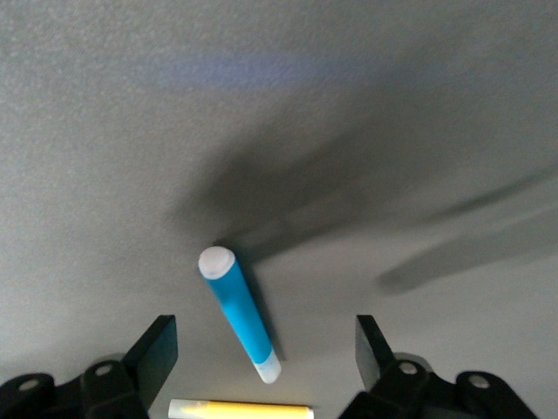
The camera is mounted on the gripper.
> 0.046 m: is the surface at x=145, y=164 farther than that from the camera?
Yes.
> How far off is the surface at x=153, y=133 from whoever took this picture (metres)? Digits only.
0.102
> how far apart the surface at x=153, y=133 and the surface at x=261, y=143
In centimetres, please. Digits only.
3.3
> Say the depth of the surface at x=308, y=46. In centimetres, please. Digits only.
8.3
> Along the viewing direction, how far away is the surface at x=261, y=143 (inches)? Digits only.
4.1
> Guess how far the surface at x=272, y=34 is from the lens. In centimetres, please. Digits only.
8.1
